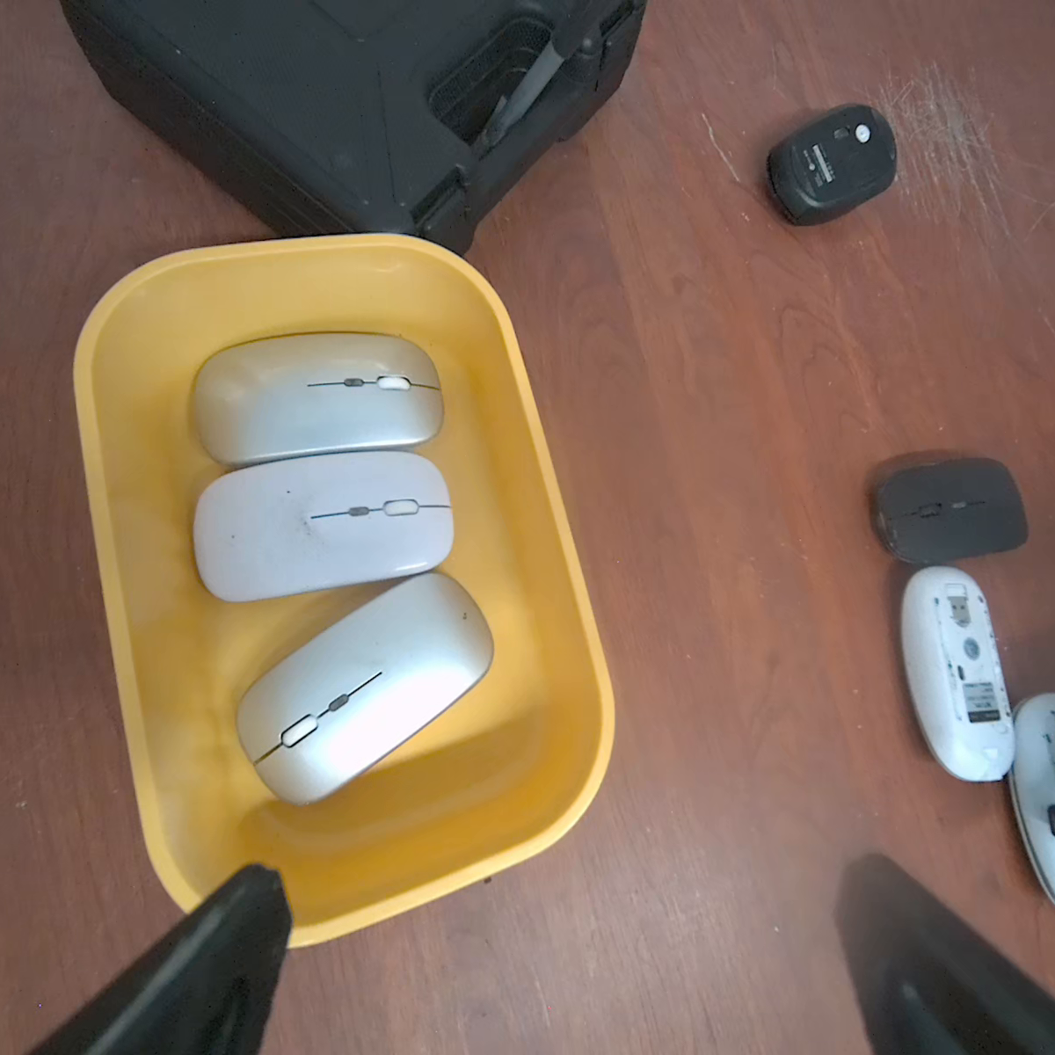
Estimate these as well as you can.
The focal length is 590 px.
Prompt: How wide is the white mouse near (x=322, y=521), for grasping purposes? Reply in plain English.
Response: The white mouse near (x=322, y=521): about 56 millimeters.

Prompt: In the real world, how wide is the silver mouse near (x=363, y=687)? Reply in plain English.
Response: roughly 56 millimeters

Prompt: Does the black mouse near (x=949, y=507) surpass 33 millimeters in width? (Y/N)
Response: Y.

